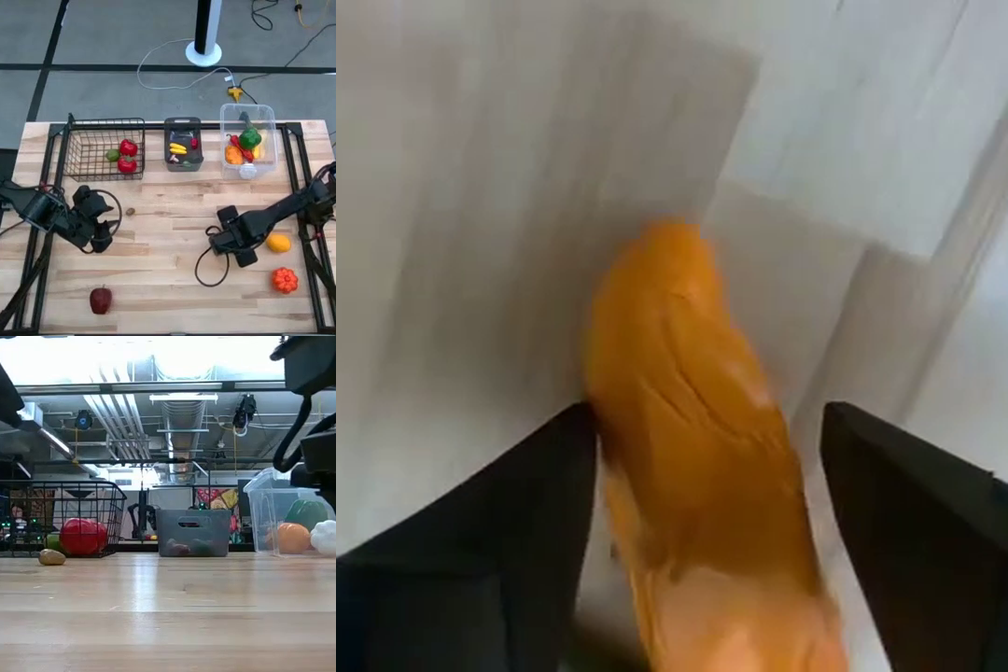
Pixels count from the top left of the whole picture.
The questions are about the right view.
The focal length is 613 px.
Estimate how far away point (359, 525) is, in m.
0.11
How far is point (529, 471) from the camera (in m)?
0.08
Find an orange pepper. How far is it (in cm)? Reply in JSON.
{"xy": [680, 420], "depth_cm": 9.2}
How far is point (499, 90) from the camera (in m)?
0.09
